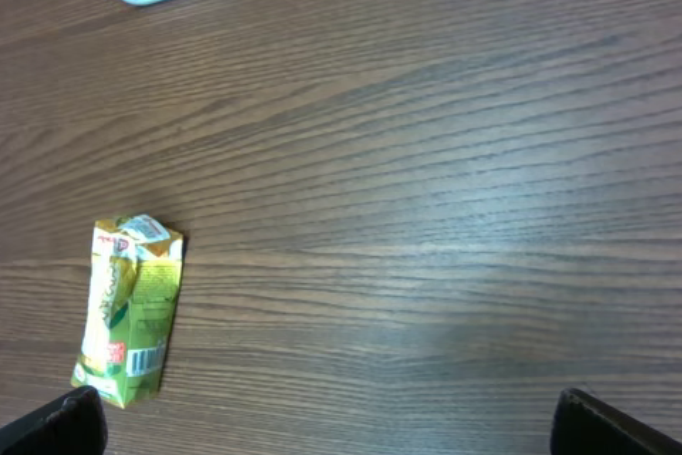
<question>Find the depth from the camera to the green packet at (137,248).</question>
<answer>~333 millimeters</answer>
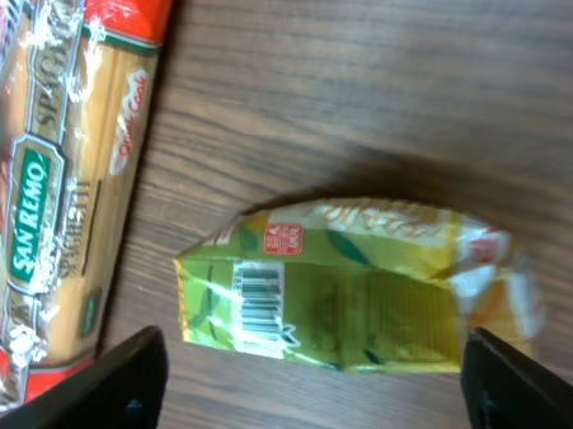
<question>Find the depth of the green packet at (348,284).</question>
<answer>~152 millimeters</answer>
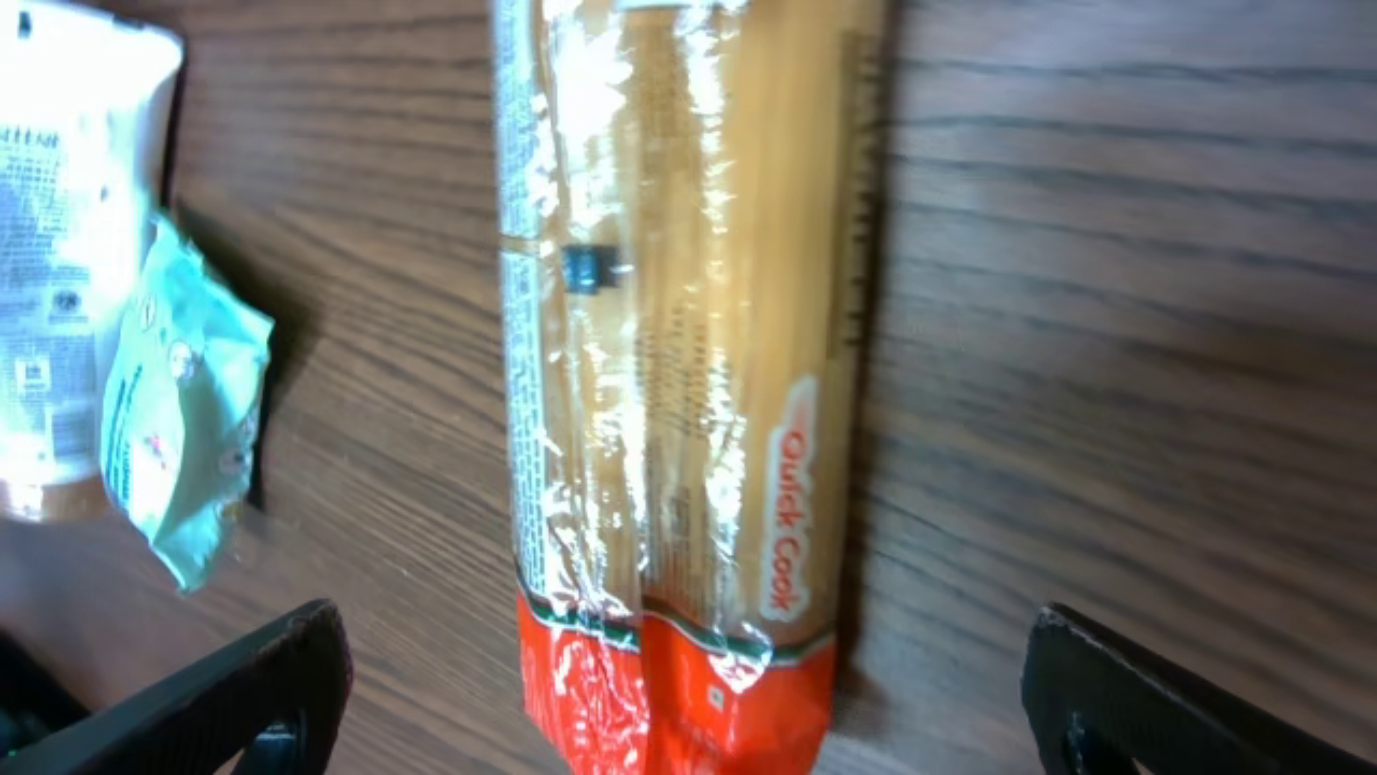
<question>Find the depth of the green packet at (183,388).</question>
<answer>~226 millimeters</answer>
